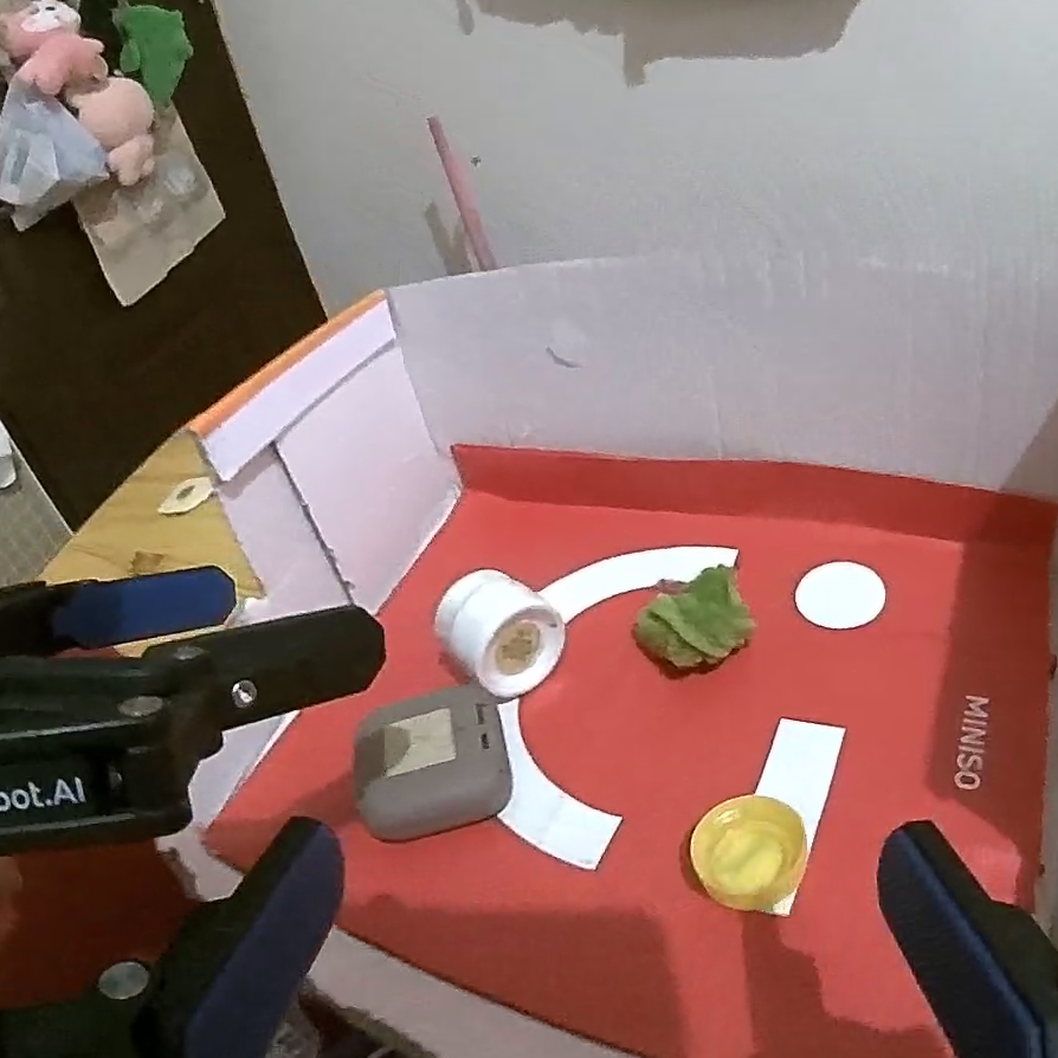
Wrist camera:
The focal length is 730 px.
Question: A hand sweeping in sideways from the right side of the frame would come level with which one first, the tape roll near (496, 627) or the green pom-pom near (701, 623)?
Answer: the green pom-pom

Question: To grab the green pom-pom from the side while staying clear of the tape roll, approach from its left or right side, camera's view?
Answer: right

